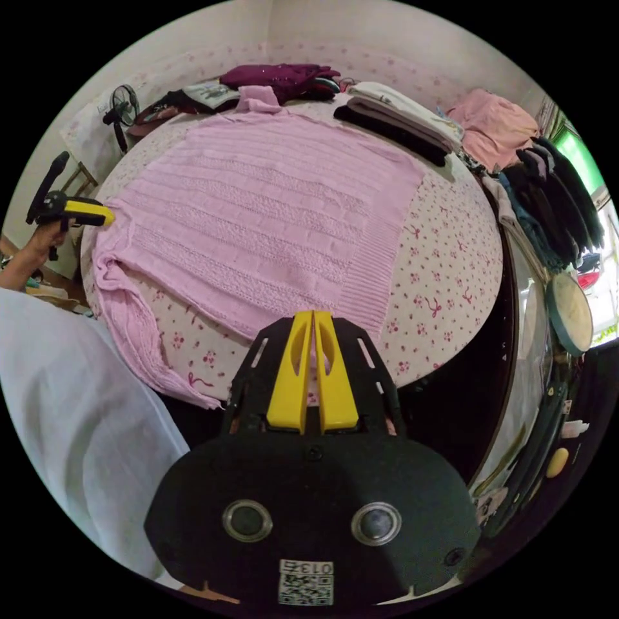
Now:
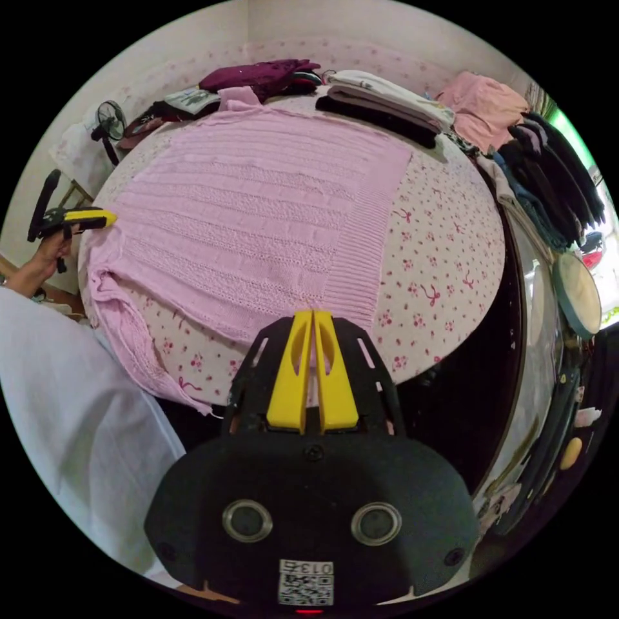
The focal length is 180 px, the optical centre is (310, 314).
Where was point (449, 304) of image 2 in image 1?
[448, 316]
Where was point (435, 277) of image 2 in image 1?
[438, 291]
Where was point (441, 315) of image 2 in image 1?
[441, 326]
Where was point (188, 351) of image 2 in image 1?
[201, 347]
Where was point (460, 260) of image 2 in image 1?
[460, 276]
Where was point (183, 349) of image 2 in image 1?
[195, 345]
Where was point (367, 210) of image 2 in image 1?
[380, 224]
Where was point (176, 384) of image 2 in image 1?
[184, 381]
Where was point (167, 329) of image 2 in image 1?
[178, 324]
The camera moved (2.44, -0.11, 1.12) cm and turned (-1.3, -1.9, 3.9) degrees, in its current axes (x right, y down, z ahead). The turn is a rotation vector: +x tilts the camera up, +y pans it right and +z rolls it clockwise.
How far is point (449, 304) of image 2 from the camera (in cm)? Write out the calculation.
In image 1: (448, 316)
Lens distortion: too large to triangulate
Depth by eye ≈ 21.4 cm
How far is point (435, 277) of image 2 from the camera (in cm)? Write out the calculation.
In image 1: (438, 291)
Lens distortion: too large to triangulate
Depth by eye ≈ 22.1 cm
